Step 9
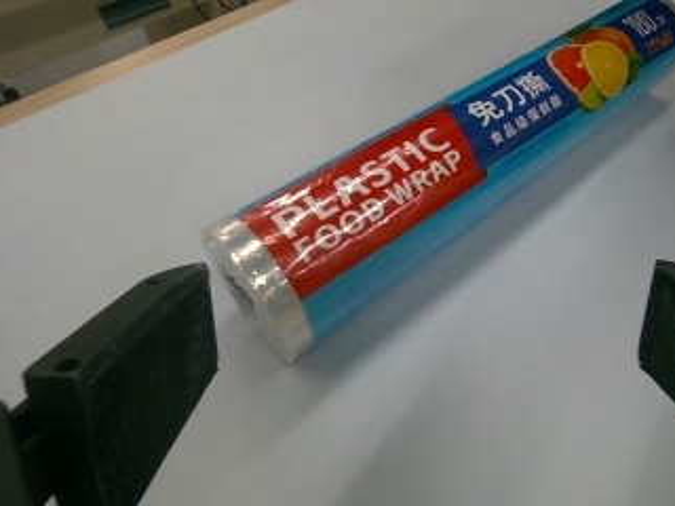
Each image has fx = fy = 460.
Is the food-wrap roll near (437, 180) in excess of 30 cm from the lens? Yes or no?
no
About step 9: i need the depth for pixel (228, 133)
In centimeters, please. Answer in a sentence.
Pixel (228, 133) sits 32 cm from the camera.
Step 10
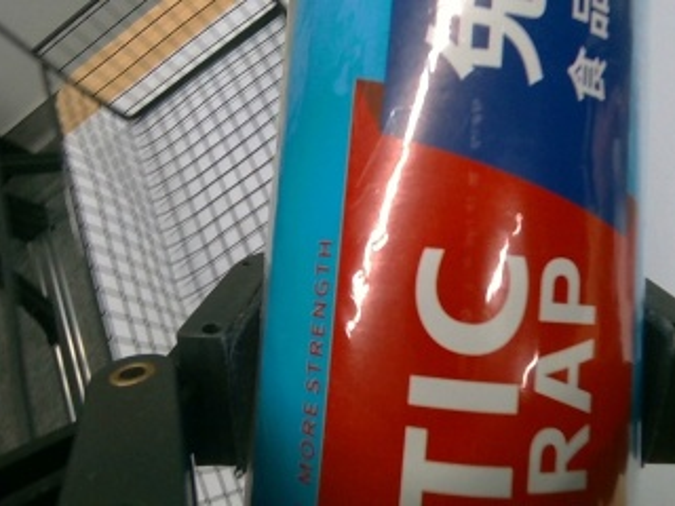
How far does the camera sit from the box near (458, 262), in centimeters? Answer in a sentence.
As far as I can tell, the box near (458, 262) is 6 cm from the camera.
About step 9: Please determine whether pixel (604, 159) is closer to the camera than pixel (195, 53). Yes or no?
yes
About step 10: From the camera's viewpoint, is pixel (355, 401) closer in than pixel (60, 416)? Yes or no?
yes
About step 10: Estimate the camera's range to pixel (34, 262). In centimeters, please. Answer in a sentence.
The range from the camera to pixel (34, 262) is 132 cm.
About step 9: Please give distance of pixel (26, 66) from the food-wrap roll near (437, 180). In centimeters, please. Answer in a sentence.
A straight line from pixel (26, 66) to the food-wrap roll near (437, 180) would be 138 cm long.
